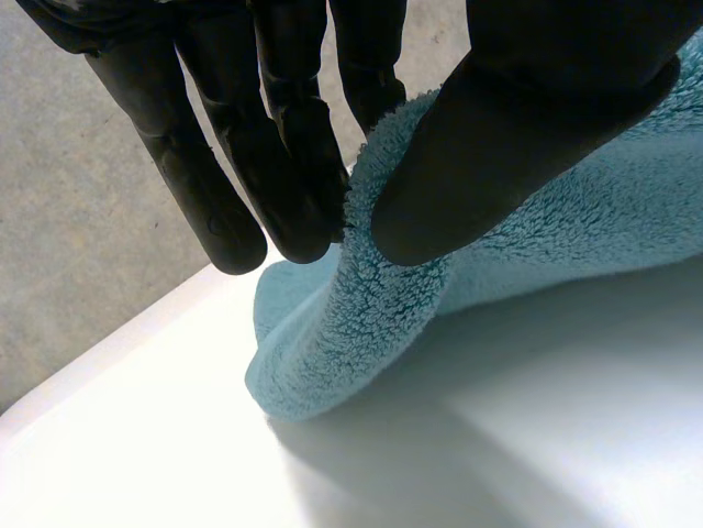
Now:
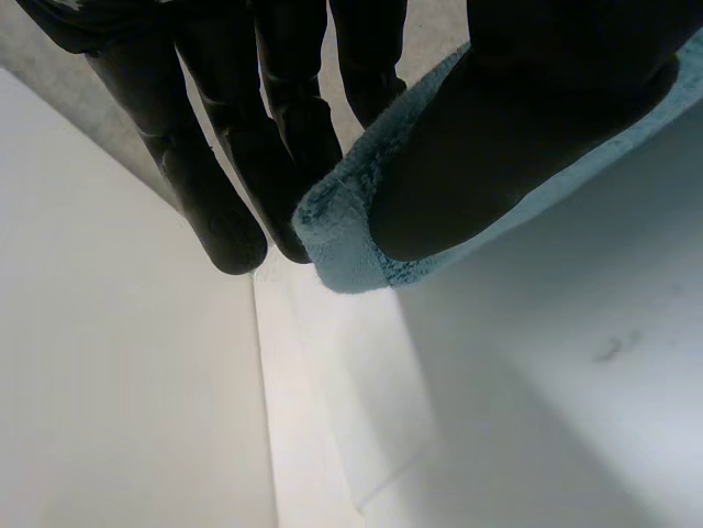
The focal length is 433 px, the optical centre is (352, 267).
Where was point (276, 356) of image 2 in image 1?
out of view
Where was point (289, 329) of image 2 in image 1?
out of view
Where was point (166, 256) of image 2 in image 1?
out of view
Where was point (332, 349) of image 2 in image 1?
out of view
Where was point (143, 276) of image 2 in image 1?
out of view
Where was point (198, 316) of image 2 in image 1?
out of view
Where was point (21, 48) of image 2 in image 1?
out of view
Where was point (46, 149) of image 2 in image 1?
out of view
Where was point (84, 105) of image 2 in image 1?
out of view
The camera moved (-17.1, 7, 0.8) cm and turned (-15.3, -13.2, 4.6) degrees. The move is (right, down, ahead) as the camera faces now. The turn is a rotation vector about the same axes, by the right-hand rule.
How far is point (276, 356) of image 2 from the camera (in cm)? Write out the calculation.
Same point in image 1: out of view, so can't triangulate
Estimated depth: about 50.5 cm
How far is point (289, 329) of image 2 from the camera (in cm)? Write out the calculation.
Same point in image 1: out of view, so can't triangulate
Estimated depth: about 51.9 cm
